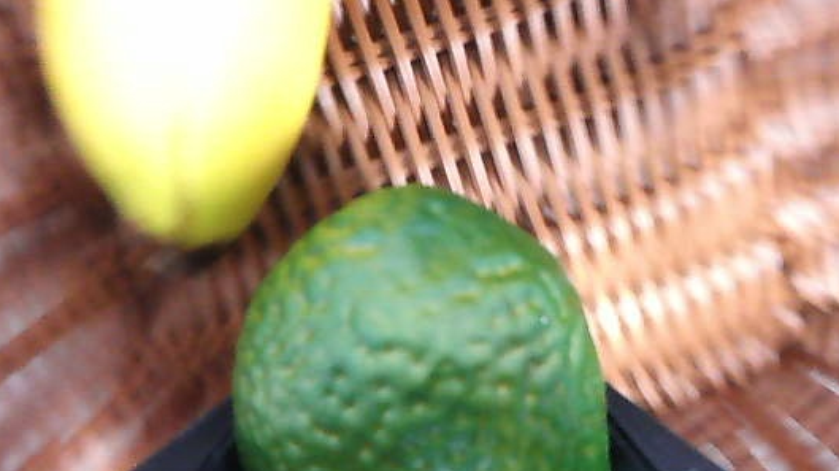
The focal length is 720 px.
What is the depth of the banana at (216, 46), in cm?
10.5
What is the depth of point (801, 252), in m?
0.150
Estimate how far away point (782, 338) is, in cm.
16.1
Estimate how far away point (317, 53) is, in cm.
11.7
